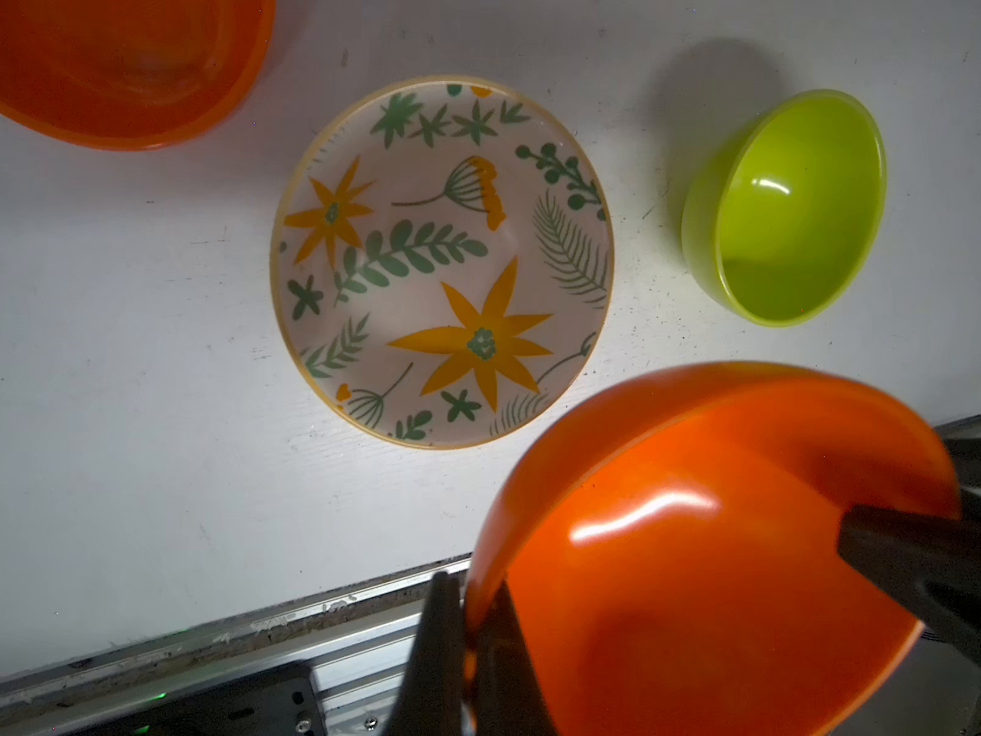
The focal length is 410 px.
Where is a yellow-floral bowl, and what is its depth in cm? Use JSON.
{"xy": [442, 267], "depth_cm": 18.7}
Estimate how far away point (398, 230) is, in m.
0.178
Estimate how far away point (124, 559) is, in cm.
23.3
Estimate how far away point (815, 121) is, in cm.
21.2
